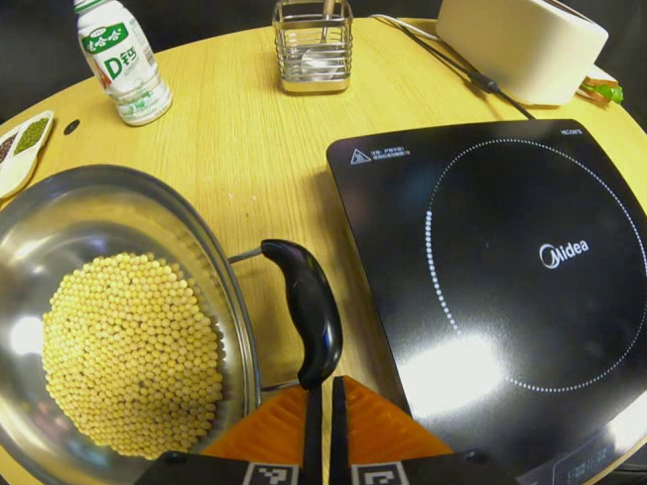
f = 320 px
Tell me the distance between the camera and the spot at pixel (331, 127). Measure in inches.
11.0
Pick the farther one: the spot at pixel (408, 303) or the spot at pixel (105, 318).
spot at pixel (105, 318)
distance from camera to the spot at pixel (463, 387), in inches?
5.3
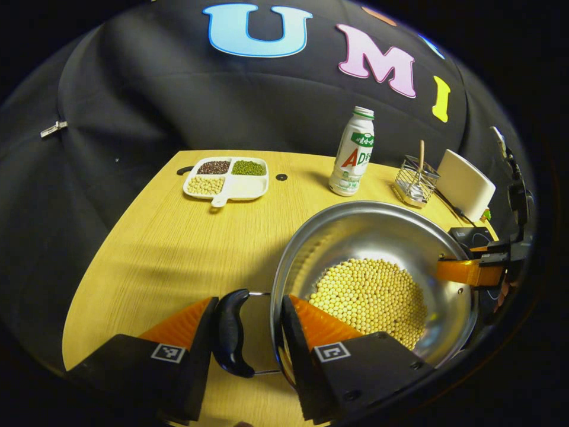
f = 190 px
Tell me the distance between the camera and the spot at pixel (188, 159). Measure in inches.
17.5
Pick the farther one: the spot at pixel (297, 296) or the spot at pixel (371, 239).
spot at pixel (371, 239)
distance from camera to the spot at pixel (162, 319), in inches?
5.6
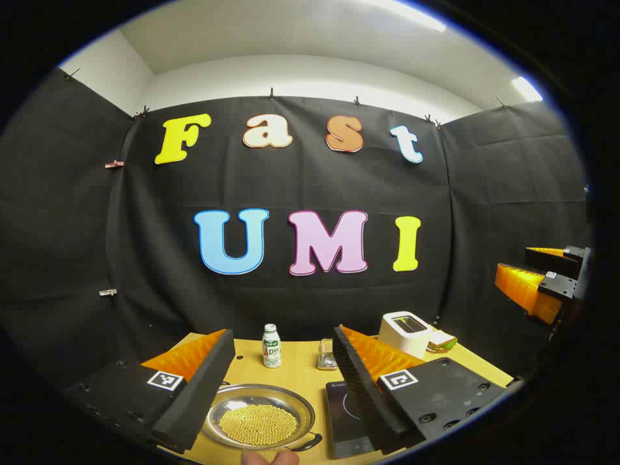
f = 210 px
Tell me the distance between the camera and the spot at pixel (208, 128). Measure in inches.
34.1
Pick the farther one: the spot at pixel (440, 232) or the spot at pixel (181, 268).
spot at pixel (440, 232)
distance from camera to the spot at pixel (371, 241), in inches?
37.3
